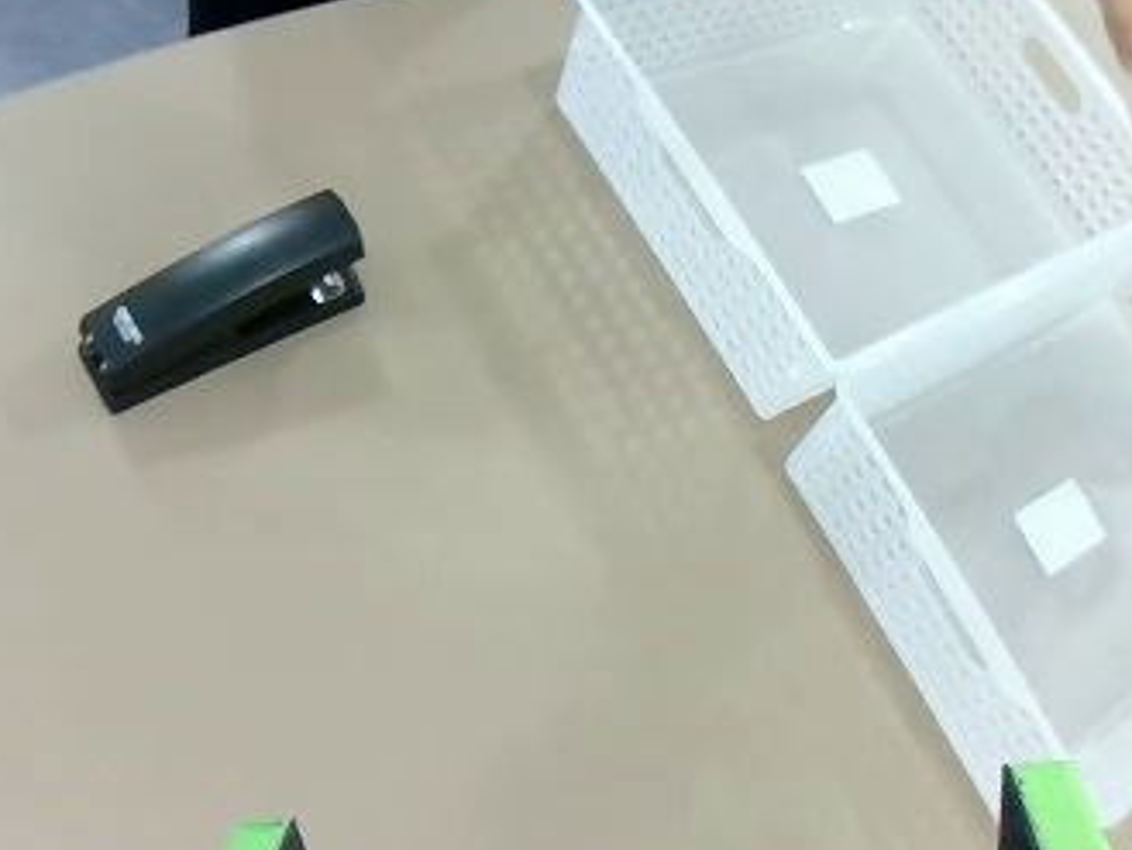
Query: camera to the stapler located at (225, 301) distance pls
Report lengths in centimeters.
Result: The estimated depth of the stapler located at (225, 301) from the camera is 46.0 centimeters.
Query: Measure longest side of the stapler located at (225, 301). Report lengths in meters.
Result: The true length of the stapler located at (225, 301), not its pixel size, is 0.117 meters.
